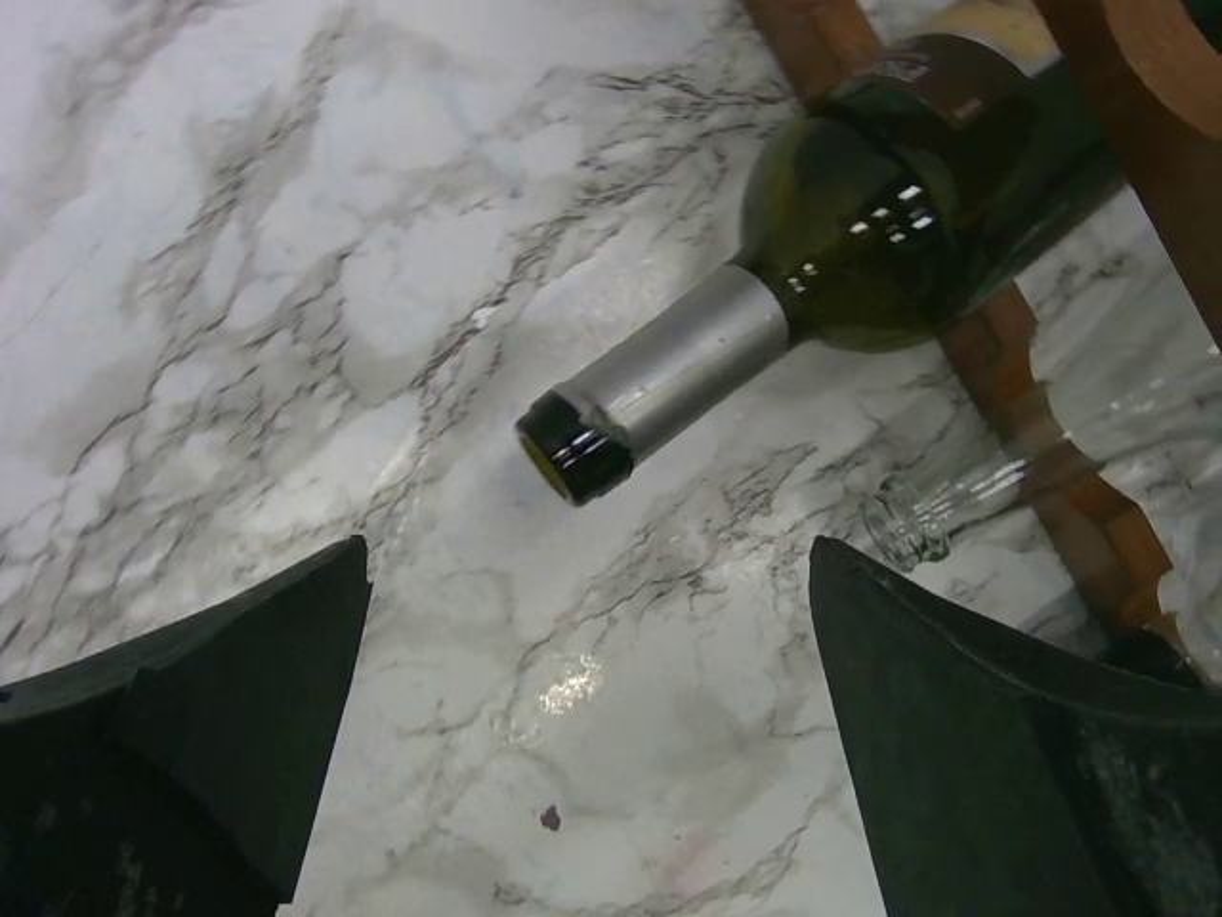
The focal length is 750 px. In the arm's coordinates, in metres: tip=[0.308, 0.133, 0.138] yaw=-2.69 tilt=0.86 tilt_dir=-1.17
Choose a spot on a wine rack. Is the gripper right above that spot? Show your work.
Wine rack: at (1148, 71)
Where the gripper would land: (584, 514)
Offset right in the image ≈ 0.111 m
Offset up in the image ≈ 0.094 m
Image right, in the arm's axes = (cos(yaw), sin(yaw)) = (cos(-2.69), sin(-2.69)) = (-0.900, -0.436)
Image up, in the arm's axes = (-sin(yaw), cos(yaw)) = (0.436, -0.900)
Move = offset right × image right + offset up × image up = 0.111 × (-0.900, -0.436) + 0.094 × (0.436, -0.900) = (-0.059, -0.133) m
Target = tip + move = (0.308, 0.133) + (-0.059, -0.133) = (0.249, 0.000) m
Distance to move = √((-0.059)² + (-0.133)²) = 0.145 m
Lined up (within 0.02 m)? 0.145 ≥ 0.02, so no
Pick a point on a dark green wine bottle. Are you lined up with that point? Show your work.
Dark green wine bottle: at (927, 180)
Where the gripper would land: (584, 514)
Offset right in the image ≈ 0.084 m
Offset up in the image ≈ 0.085 m
Image right, in the arm's axes = (cos(yaw), sin(yaw)) = (cos(-2.69), sin(-2.69)) = (-0.900, -0.436)
Image up, in the arm's axes = (-sin(yaw), cos(yaw)) = (0.436, -0.900)
Move = offset right × image right + offset up × image up = 0.084 × (-0.900, -0.436) + 0.085 × (0.436, -0.900) = (-0.039, -0.113) m
Target = tip + move = (0.308, 0.133) + (-0.039, -0.113) = (0.269, 0.020) m
Distance to move = √((-0.039)² + (-0.113)²) = 0.120 m
Lined up (within 0.02 m)? 0.120 ≥ 0.02, so no
